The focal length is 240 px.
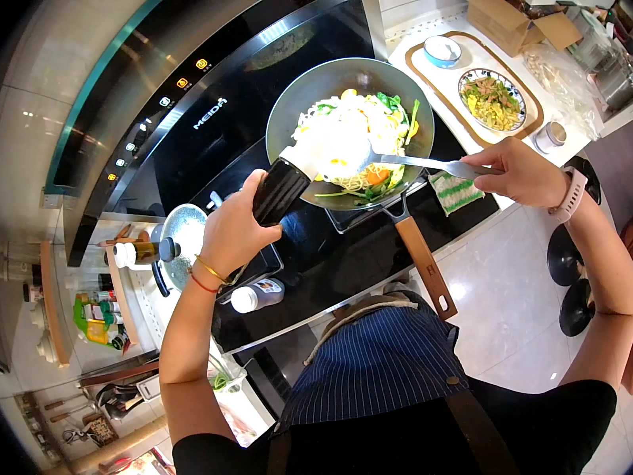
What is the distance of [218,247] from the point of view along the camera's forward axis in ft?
0.890

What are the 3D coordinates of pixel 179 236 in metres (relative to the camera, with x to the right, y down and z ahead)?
(-0.309, -0.001, 0.486)

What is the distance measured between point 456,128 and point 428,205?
30.3cm

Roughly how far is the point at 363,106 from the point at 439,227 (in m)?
0.482

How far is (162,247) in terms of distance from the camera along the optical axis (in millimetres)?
446

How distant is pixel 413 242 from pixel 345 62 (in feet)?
1.279

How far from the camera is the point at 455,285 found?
3.763 feet

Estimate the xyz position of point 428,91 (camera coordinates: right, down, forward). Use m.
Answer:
(0.282, -0.377, 0.495)

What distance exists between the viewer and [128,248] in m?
0.608

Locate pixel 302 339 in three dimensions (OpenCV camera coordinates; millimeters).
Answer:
(-86, 576, 1300)

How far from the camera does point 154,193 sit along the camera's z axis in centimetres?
75.7

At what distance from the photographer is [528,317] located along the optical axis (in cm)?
93.3

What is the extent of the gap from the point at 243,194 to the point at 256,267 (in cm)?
33.5

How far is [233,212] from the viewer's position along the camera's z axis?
28.5cm

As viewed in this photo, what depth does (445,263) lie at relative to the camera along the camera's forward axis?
115.8 cm

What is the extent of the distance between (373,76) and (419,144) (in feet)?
0.612

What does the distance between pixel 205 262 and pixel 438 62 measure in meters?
0.689

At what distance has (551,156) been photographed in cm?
38.0
